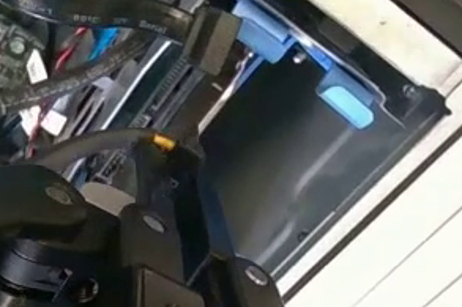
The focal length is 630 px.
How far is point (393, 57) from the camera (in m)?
0.151
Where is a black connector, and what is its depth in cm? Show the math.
Pixel: (213, 35)
Opposite edges: (201, 70), (220, 12)
Size in the image = √((220 − 201)² + (70 − 12)²) = 61 px
Actual size ≈ 1.3 cm
Depth = focal length × actual size ÷ size in the image = 630 × 1.3 ÷ 61 = 13.4 cm
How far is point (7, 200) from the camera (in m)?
0.103
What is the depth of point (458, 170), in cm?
34.9
